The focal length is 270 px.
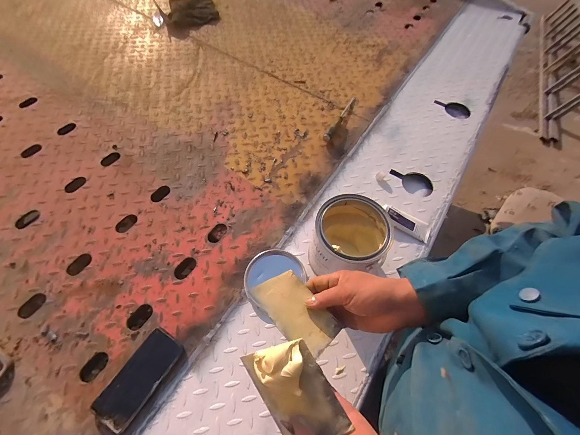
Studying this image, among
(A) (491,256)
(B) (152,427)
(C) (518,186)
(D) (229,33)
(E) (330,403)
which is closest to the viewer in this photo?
(E) (330,403)

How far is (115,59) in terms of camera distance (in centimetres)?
99.7

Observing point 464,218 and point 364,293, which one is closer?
point 364,293

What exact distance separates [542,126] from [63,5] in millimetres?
3083

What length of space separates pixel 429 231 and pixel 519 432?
0.53 meters

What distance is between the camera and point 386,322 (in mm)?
373

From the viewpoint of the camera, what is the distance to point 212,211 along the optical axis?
0.68 metres

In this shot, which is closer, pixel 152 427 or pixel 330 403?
pixel 330 403

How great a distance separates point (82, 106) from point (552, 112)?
2952 mm

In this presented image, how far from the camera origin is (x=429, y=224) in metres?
0.69

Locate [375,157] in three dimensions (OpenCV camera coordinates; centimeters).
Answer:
(26.1, -18.1, 80.5)

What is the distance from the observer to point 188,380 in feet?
1.65

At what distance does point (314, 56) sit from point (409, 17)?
573mm

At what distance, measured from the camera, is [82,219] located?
2.159 ft

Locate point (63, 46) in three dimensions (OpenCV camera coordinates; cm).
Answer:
(-88.1, -66.6, 102.9)

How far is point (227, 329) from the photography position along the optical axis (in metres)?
0.55

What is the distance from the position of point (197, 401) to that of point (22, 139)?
88.8cm

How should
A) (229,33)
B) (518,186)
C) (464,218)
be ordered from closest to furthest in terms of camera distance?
1. (229,33)
2. (464,218)
3. (518,186)

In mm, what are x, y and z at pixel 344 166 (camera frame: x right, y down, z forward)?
(160, -150, 779)

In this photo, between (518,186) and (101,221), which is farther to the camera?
(518,186)

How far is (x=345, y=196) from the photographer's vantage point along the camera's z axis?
1.780 ft

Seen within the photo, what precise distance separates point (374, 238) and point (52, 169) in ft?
2.84

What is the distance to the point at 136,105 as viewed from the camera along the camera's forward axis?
2.851ft
